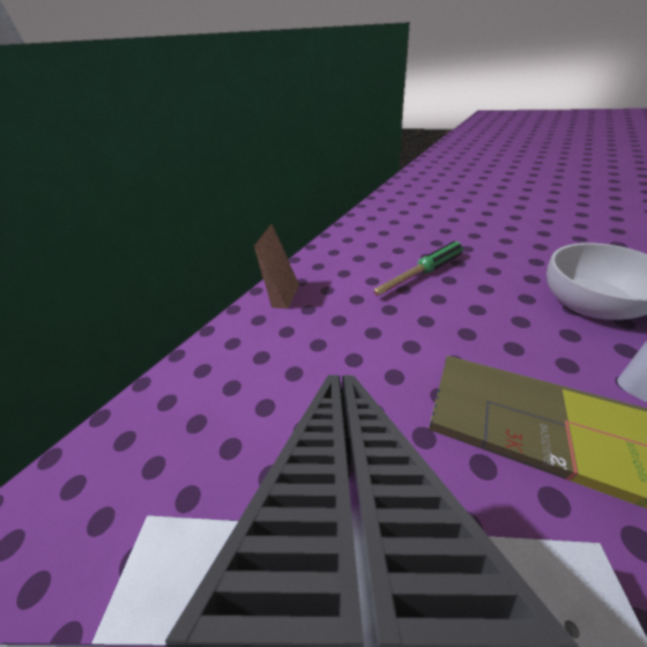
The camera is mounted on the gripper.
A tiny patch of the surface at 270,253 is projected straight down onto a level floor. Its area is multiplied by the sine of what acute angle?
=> About 14°.
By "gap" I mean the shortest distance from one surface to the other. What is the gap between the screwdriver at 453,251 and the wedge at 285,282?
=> About 3.4 inches.
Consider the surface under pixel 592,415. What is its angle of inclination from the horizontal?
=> About 9°.
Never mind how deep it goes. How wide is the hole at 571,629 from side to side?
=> About 0.2 inches.
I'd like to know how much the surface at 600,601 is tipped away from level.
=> About 0°.
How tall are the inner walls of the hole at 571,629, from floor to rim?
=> About 0.2 inches.
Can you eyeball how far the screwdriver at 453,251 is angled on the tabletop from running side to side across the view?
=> About 35°.
